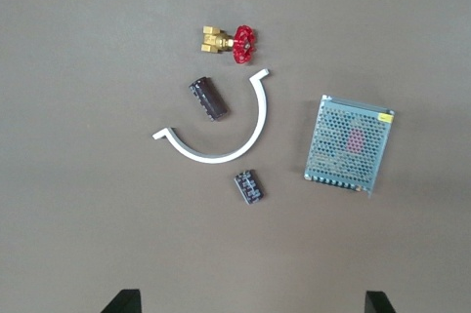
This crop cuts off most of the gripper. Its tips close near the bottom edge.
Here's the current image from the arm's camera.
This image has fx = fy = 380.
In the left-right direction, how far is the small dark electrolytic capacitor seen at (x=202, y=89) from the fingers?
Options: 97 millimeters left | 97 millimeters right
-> 97 millimeters left
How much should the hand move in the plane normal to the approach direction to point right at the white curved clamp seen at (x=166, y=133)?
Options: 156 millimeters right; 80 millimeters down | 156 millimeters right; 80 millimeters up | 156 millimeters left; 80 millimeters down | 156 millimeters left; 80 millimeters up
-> 156 millimeters left; 80 millimeters up
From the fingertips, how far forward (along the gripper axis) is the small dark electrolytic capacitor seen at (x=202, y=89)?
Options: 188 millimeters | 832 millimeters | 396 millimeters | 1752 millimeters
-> 396 millimeters
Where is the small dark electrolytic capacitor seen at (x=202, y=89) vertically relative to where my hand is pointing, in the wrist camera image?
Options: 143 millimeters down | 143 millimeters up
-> 143 millimeters up
